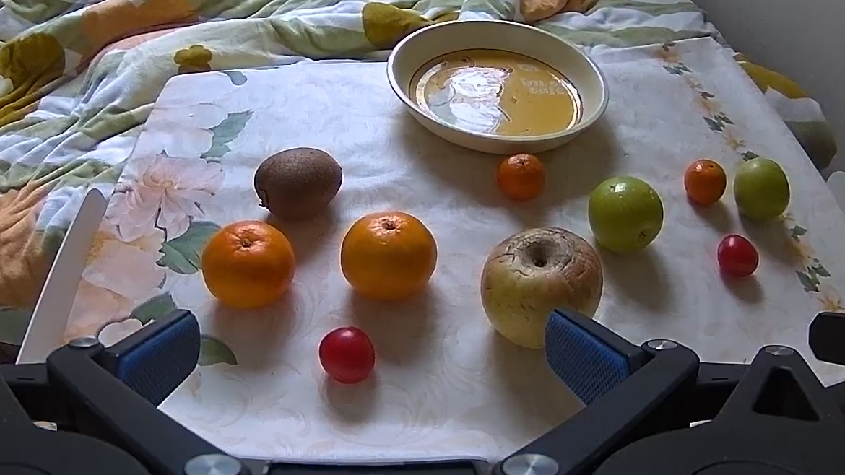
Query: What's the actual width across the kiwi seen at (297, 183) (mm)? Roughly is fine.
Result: 62 millimetres
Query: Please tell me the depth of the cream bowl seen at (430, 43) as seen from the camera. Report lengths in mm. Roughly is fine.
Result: 515 millimetres
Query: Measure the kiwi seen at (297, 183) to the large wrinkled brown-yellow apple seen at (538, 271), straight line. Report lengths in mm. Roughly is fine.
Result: 173 millimetres
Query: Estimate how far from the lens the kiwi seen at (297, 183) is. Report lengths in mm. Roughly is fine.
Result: 367 millimetres
